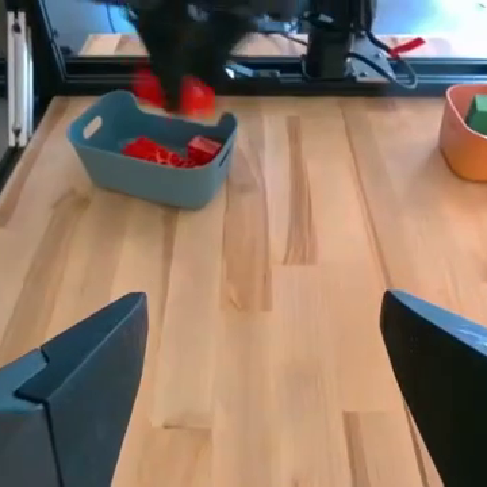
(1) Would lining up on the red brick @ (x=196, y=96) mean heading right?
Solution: nope
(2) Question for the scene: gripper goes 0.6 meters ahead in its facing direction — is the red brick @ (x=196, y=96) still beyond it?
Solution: nope
